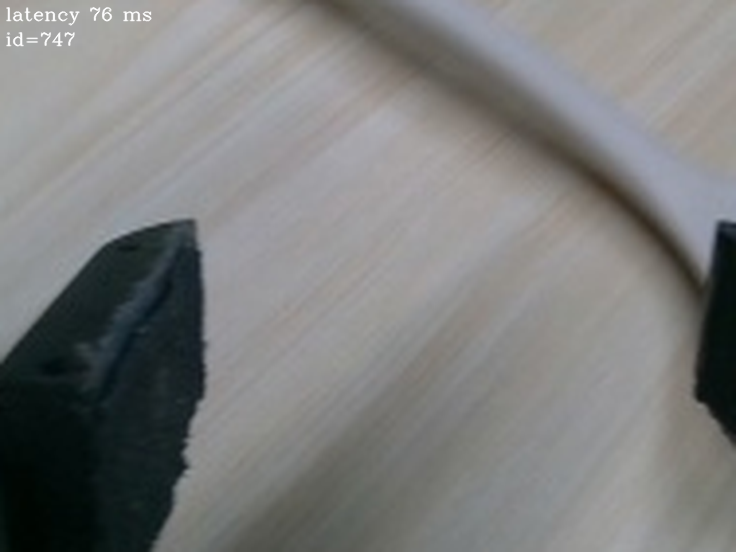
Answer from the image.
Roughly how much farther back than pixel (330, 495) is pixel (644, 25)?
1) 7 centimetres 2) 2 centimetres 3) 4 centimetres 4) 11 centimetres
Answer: 1
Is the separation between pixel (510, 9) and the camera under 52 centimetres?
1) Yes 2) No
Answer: 1
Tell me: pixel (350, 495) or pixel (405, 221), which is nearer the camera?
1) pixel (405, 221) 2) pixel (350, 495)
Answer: 2
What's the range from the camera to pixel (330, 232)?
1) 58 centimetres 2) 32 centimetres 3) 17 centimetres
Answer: 3
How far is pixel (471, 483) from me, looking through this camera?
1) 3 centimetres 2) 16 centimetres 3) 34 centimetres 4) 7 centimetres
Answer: 2
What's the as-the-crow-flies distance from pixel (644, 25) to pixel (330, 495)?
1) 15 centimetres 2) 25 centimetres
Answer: 1
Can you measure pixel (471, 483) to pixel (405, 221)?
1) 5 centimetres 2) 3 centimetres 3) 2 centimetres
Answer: 1
